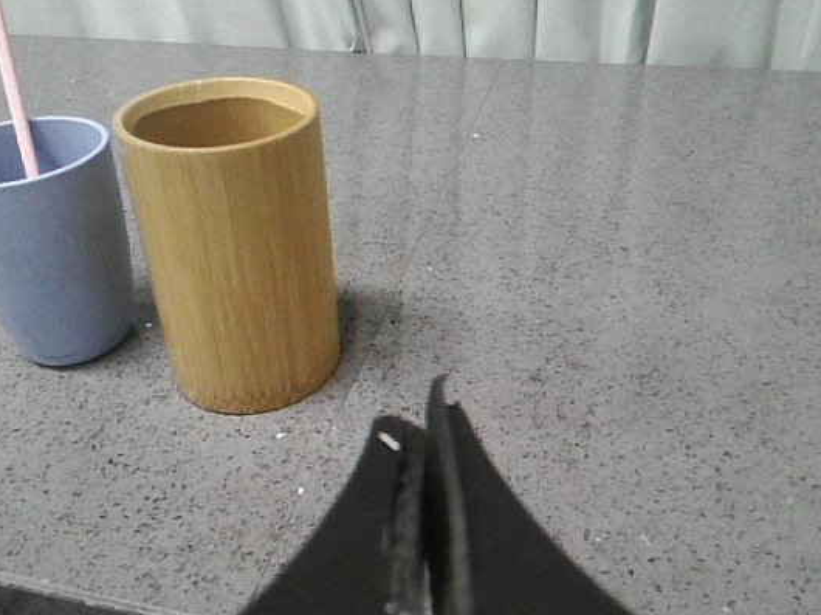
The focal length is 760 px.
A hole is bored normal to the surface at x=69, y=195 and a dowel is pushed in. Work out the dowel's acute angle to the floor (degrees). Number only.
2
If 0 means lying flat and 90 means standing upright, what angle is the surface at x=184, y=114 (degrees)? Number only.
84
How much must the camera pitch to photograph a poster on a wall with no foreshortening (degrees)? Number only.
35
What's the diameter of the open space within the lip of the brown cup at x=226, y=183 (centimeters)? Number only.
7.7
